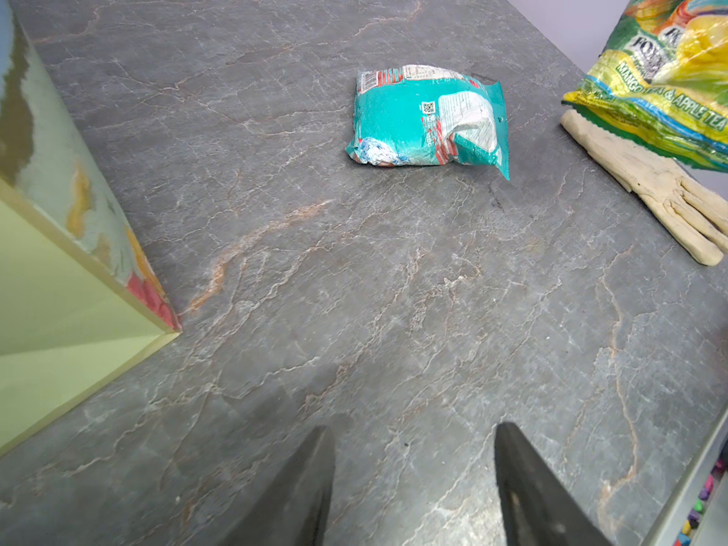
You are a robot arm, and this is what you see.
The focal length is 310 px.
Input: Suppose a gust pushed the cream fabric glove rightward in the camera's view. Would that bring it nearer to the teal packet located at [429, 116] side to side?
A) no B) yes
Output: A) no
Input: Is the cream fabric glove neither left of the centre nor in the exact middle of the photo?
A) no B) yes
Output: B) yes
